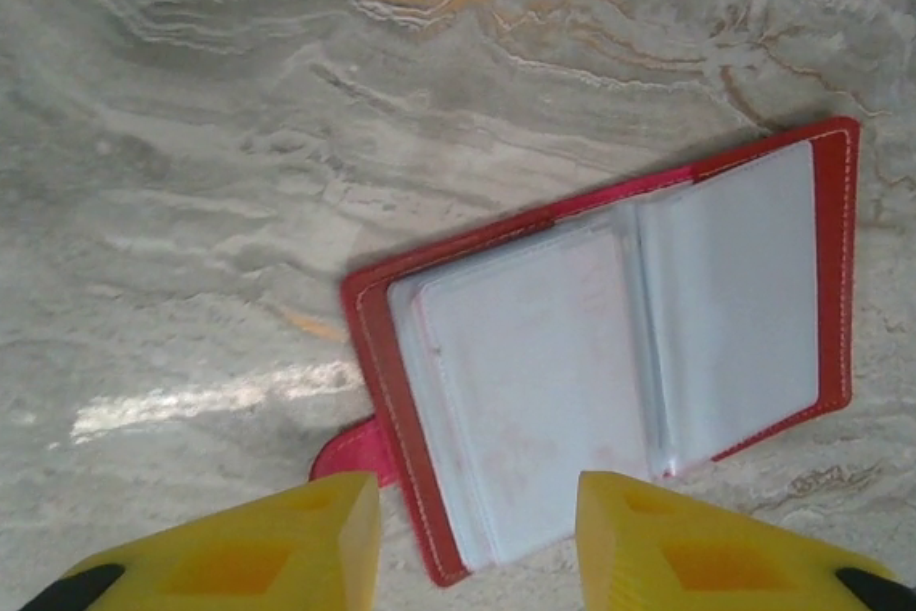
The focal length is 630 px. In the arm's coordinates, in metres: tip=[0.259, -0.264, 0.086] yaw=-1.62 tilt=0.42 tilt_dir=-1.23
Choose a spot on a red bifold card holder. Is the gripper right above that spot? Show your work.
Red bifold card holder: pixel (642, 325)
Spot straight below the gripper: (369, 337)
Offset right in the picture ≈ 0.076 m
Offset up in the picture ≈ -0.006 m
Picture right, in the arm's axes = (cos(yaw), sin(yaw)) = (cos(-1.62), sin(-1.62)) = (-0.049, -0.999)
Picture up, in the arm's axes = (-sin(yaw), cos(yaw)) = (0.999, -0.049)
Move = offset right × picture right + offset up × picture up = 0.076 × (-0.049, -0.999) + (-0.006) × (0.999, -0.049) = (-0.010, -0.076) m
Target = tip + move = (0.259, -0.264) + (-0.010, -0.076) = (0.249, -0.340) m
Distance to move = √((-0.010)² + (-0.076)²) = 0.077 m
Lined up (within 0.02 m)? 0.077 ≥ 0.02, so no
